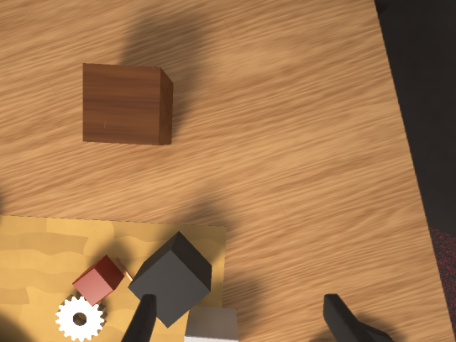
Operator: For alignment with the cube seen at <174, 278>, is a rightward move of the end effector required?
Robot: no
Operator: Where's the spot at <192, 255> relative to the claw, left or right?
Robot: left
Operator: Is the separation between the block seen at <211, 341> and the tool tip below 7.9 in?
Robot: yes
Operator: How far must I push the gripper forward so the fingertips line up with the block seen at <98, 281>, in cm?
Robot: roughly 13.4 cm
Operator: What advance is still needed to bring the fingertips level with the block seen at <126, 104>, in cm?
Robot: roughly 11.2 cm
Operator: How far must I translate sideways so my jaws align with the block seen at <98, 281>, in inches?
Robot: left: 4.4 in
